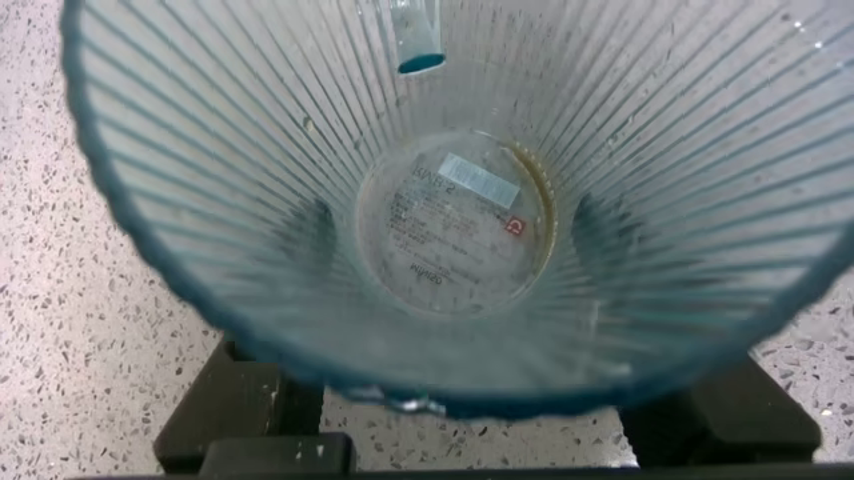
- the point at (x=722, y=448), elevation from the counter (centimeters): 7.1
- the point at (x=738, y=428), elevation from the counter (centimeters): 7.0
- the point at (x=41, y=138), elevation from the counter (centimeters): 0.0
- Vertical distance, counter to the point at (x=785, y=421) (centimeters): 6.8
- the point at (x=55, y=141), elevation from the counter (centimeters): 0.0
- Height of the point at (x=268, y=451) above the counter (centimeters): 9.2
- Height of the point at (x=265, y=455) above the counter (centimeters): 9.3
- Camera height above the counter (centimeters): 15.0
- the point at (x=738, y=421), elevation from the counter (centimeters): 6.9
